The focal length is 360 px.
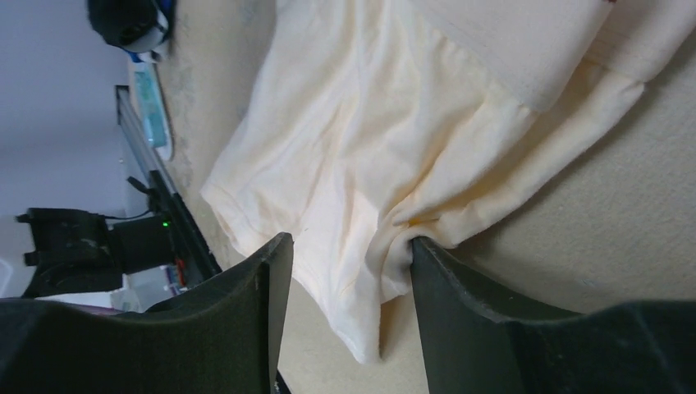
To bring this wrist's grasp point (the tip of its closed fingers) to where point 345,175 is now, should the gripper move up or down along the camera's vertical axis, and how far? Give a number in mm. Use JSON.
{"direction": "up", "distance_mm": 29}

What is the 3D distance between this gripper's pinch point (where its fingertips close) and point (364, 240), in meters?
0.02

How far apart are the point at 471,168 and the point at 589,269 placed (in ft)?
0.16

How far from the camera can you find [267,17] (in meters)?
0.22

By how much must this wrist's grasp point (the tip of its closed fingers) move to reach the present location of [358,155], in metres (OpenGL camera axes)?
(0.003, 0.037, -0.016)

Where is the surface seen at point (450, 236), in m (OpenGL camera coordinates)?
(0.036, -0.013, -0.134)

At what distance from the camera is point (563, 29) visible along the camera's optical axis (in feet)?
0.29

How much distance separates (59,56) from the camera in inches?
19.56

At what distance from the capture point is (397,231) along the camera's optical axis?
0.463ft

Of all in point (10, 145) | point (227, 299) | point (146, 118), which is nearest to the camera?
point (227, 299)

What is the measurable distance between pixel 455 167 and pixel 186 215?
1.254ft

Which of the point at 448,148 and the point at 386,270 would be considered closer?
the point at 448,148

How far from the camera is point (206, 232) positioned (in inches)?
15.30

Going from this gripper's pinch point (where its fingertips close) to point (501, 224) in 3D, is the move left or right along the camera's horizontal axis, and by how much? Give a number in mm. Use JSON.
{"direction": "right", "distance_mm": 56}

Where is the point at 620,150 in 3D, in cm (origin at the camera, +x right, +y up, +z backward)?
(7.5, 1.5, -10.0)

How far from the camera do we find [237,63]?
0.26m

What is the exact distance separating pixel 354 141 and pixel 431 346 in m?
0.10

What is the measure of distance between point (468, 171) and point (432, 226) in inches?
1.11

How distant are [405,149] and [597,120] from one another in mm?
63

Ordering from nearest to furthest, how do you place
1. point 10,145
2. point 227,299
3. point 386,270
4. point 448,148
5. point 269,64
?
point 227,299
point 448,148
point 386,270
point 269,64
point 10,145

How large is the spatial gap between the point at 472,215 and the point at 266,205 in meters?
0.15

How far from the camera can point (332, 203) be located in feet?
0.63

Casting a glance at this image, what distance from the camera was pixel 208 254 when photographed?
1.292ft

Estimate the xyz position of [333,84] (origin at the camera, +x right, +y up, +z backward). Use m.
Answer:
(-0.010, 0.059, -0.177)

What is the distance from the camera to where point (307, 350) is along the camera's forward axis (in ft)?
0.87

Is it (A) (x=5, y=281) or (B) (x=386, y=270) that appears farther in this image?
(A) (x=5, y=281)

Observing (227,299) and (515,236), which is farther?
(515,236)
